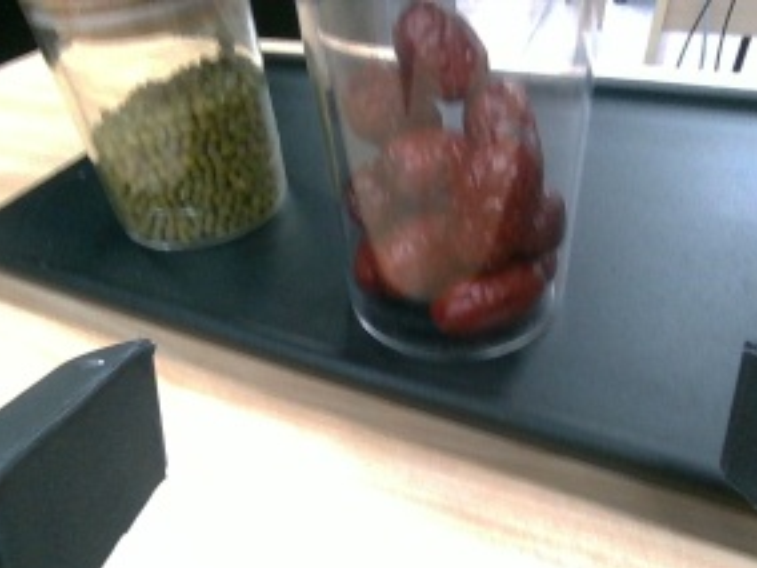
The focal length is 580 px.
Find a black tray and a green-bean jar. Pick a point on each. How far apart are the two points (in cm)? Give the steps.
Black tray: pixel (747, 254), depth ≈ 17.5 cm
Green-bean jar: pixel (174, 126), depth ≈ 17.5 cm
Gap across the image ≈ 17.8 cm
Depth gap = 17.5 - 17.5 = 0.0 cm
Distance = sqrt(gap across the image^2 + depth gap^2) = sqrt(17.8^2 + 0.0^2) = 17.8 cm
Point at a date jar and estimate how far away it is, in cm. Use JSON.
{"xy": [449, 174], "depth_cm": 12.3}
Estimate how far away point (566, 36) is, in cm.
11.1
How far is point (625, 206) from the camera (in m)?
0.197
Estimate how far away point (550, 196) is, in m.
0.136
